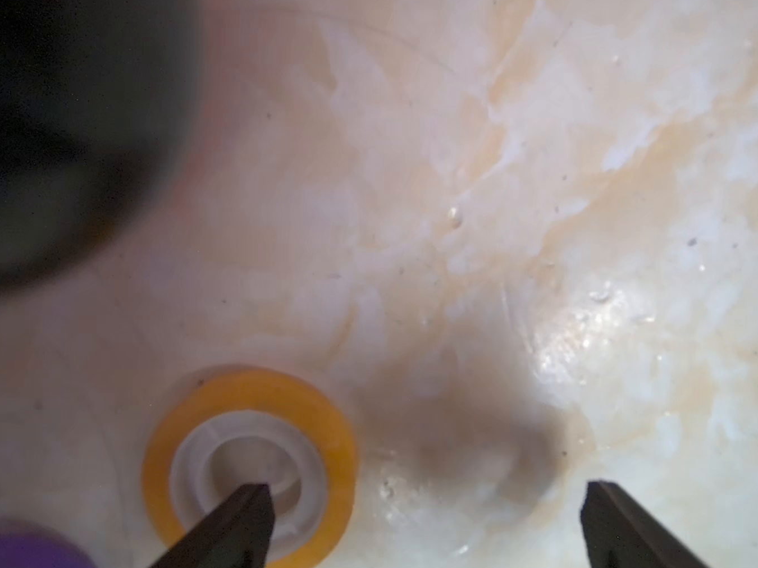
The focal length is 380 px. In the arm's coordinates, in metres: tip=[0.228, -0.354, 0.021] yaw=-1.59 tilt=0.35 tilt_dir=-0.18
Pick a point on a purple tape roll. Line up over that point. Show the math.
Purple tape roll: at (28, 563)
Going straight down, the gripper lands at: (421, 474)
Error right in the picture ~ -0.105 m
Error up in the picture ~ -0.018 m
Picture right, in the arm's axes = (cos(yaw), sin(yaw)) = (cos(-1.59), sin(-1.59)) = (-0.019, -1.000)
Picture up, in the arm's axes = (-sin(yaw), cos(yaw)) = (1.000, -0.019)
Move = error right * picture right + error up * picture up = -0.105 * (-0.019, -1.000) + (-0.018) * (1.000, -0.019) = (-0.016, 0.105) m
Goal = tip + move = (0.228, -0.354) + (-0.016, 0.105) = (0.212, -0.249) m
Length of the move = sqrt((-0.016)**2 + 0.105**2) = 0.106 m
Lined up before moving (within 0.02 m)? 0.106 >= 0.02, so no
